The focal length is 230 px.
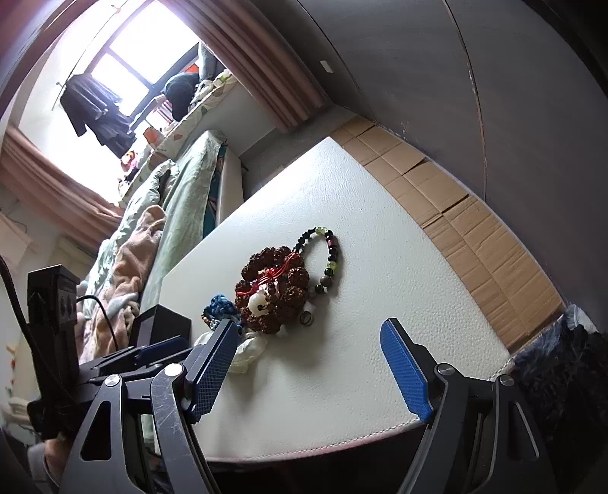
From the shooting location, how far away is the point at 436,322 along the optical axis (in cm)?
13.1

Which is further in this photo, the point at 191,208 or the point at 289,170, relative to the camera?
the point at 191,208

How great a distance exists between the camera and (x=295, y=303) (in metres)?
0.191

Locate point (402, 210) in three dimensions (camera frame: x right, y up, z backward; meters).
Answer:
(0.082, 0.044, -0.187)

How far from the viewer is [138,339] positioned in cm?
29.1

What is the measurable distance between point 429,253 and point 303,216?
0.503ft

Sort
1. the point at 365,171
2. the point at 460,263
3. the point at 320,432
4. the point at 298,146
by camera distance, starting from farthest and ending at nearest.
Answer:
the point at 298,146 → the point at 460,263 → the point at 365,171 → the point at 320,432

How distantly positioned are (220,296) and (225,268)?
6.2 cm

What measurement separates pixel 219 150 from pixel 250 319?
1.378m

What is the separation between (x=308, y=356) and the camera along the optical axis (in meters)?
0.178

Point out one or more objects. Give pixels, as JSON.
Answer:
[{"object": "small ring", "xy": [307, 318]}]

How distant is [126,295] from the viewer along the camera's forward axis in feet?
1.514

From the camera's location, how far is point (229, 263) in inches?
12.23

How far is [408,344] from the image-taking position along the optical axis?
8.5 cm

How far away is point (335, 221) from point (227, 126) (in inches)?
66.48

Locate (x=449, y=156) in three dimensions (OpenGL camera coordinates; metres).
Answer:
(0.463, 0.342, -0.607)

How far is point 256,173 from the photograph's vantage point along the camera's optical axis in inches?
60.06

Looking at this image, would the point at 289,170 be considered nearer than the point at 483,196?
Yes
